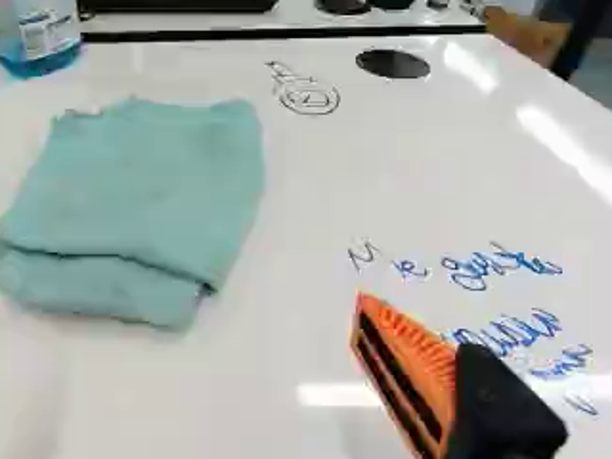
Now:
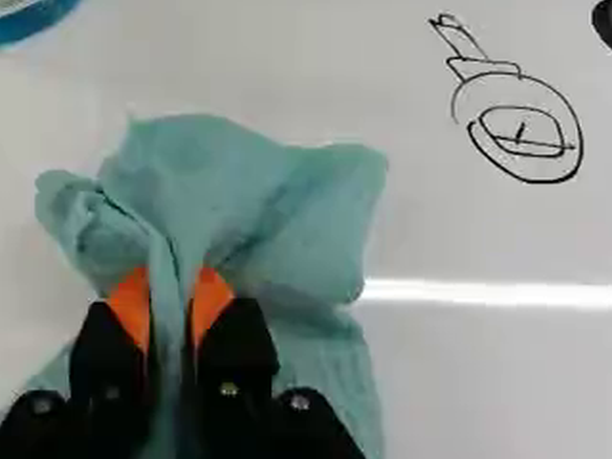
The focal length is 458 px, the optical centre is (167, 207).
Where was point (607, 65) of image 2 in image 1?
[360, 75]
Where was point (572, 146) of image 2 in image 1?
[333, 101]
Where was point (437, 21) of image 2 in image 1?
[270, 63]
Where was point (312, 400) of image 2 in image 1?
moved
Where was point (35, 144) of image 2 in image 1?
[53, 109]
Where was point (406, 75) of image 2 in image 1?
[251, 81]
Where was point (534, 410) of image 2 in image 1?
[298, 180]
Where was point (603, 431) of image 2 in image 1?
[331, 184]
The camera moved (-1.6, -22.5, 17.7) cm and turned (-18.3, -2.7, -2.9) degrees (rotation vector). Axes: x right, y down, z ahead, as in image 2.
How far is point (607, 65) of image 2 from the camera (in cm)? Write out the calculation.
Match in image 1: (360, 75)
Lens distortion: too large to triangulate
Estimated depth ~ 29.7 cm
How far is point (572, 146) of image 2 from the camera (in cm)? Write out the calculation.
Match in image 1: (333, 101)
Lens distortion: small
Corrected for the turn = (333, 101) rotated by (18.3, 2.7, 2.9) degrees = (393, -65)
Parallax in y = -65 - 146 = -211 px
Pixels from centre = -65 - 207 = -272 px
Depth = (focal length * move down - pixels from centre * move ahead) / parallax = (458 * (-22.5) - (-272) * 17.7) / (-211) = (-10305 - (-4814.4)) / (-211) = -5490.6 / (-211) = 26.0 cm
